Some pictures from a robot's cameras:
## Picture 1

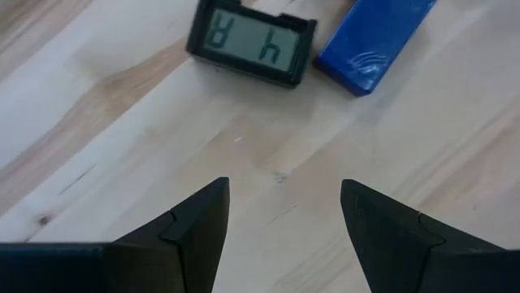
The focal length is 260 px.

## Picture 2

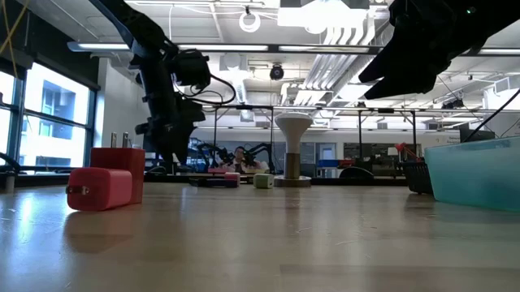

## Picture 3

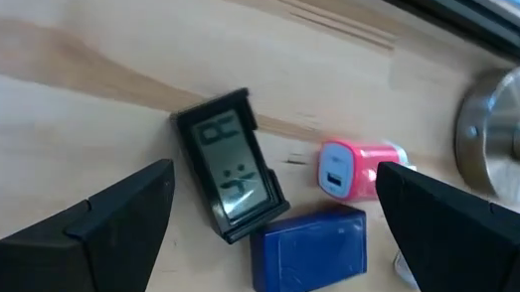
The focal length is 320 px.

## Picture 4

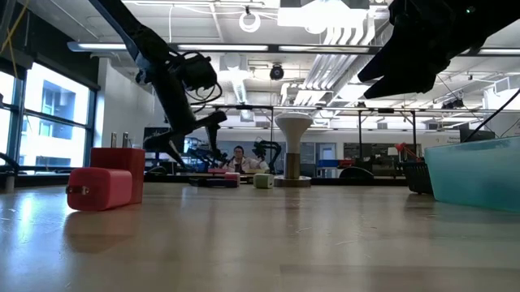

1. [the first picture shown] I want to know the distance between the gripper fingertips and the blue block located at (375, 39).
around 9.1 cm
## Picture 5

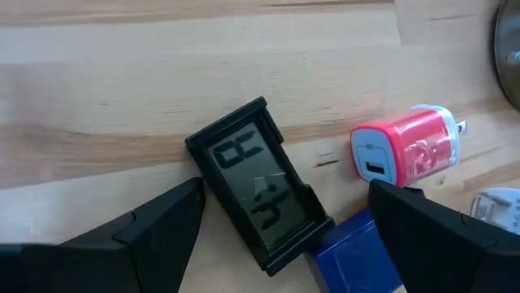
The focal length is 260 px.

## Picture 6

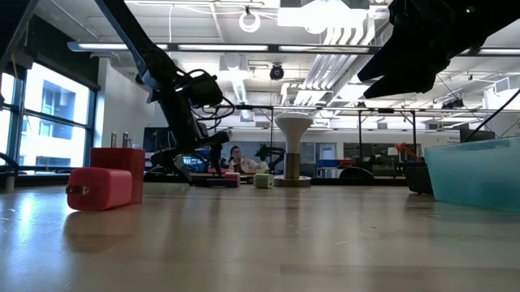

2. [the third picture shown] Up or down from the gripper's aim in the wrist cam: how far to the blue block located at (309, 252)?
down by 5.8 cm
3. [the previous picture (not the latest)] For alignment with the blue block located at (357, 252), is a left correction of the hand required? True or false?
false
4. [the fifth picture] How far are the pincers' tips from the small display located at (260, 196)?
around 1.3 cm
